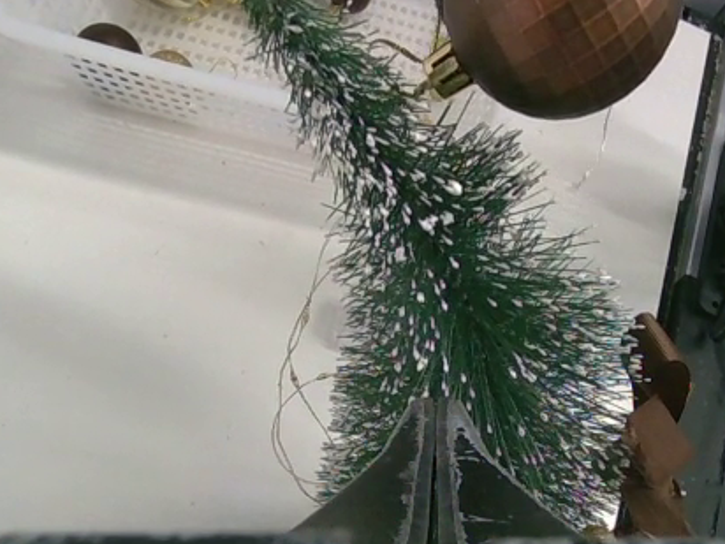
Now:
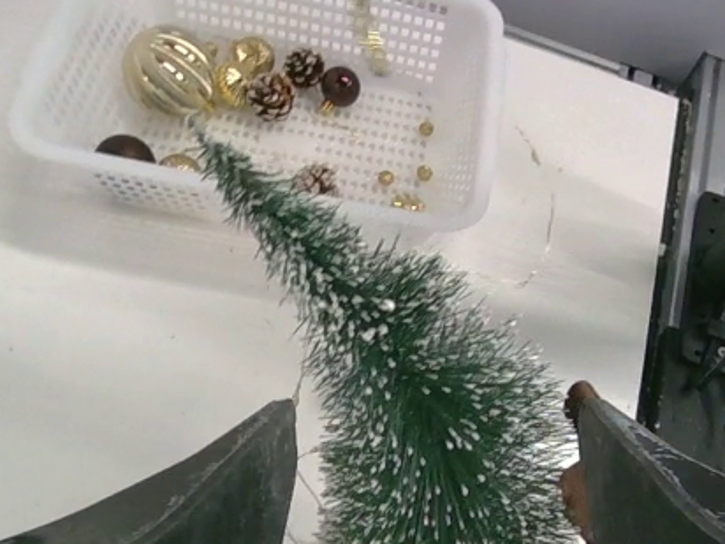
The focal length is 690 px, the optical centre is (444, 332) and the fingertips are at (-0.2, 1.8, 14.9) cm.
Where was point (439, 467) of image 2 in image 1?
[489, 401]
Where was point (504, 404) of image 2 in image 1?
[581, 327]
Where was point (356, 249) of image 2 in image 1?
[418, 110]
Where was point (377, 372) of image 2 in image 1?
[434, 274]
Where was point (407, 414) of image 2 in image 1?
[459, 333]
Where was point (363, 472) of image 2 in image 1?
[395, 403]
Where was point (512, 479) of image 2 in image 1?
[577, 421]
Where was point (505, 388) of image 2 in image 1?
[585, 307]
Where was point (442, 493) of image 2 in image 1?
[493, 433]
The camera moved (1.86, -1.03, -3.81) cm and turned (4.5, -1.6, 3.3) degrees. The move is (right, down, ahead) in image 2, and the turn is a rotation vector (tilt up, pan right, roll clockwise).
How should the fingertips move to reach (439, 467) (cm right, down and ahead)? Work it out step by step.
Same point in image 1: (489, 401)
Lens distortion: small
Without the rotation = (489, 401) rotated by (-4.5, 1.6, -3.3) degrees = (515, 453)
Shift in x = 515 - 439 = 76 px
Pixels from centre = 515 - 444 = 71 px
Depth = (focal length * move right - pixels from centre * move ahead) / shift = (690 * 1.86 - 71 * (-3.81)) / 76 = (1283.4 - (-270.51)) / 76 = 1553.91 / 76 = 20.4 cm
Right of the camera = (x - centre x) * depth / focal length = (439 - 444) * 20.4 / 690 = -0.1 cm
Down from the camera = (y - centre y) * depth / focal length = (467 - 332) * 20.4 / 690 = 4.0 cm
From the fingertips = (right, down, depth) - fingertips = (-0.1, 4.0, 20.4) - (-0.2, 1.8, 14.9) = (0.1, 2.2, 5.5) cm
Between the fingers? no
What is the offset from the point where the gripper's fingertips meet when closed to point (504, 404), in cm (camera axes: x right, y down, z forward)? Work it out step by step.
Same point in image 1: (581, 327)
Lens distortion: small
Without the rotation = (581, 327) rotated by (-4.5, 1.6, -3.3) degrees = (602, 373)
Shift in x = 602 - 504 = 98 px
Pixels from centre = 602 - 444 = 158 px
Depth = (focal length * move right - pixels from centre * move ahead) / shift = (690 * 1.86 - 158 * (-3.81)) / 98 = (1283.4 - (-601.98)) / 98 = 1885.38 / 98 = 19.2 cm
Right of the camera = (x - centre x) * depth / focal length = (504 - 444) * 19.2 / 690 = 1.7 cm
Down from the camera = (y - centre y) * depth / focal length = (404 - 332) * 19.2 / 690 = 2.0 cm
From the fingertips = (right, down, depth) - fingertips = (1.7, 2.0, 19.2) - (-0.2, 1.8, 14.9) = (1.9, 0.2, 4.3) cm
Between the fingers? no
